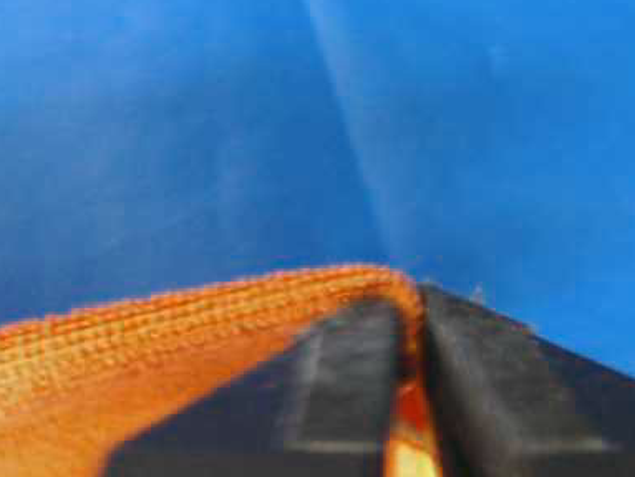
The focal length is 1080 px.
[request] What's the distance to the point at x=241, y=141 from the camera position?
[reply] 26.1 centimeters
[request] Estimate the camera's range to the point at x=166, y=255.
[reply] 25.3 centimeters
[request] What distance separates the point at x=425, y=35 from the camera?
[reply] 27.0 centimeters
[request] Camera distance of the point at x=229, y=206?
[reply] 25.7 centimeters
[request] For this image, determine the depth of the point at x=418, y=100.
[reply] 26.6 centimeters
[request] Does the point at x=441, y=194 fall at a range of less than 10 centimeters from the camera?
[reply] no
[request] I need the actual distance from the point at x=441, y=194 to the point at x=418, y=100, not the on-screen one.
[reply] 2.5 centimeters
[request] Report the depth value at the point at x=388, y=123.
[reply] 26.4 centimeters
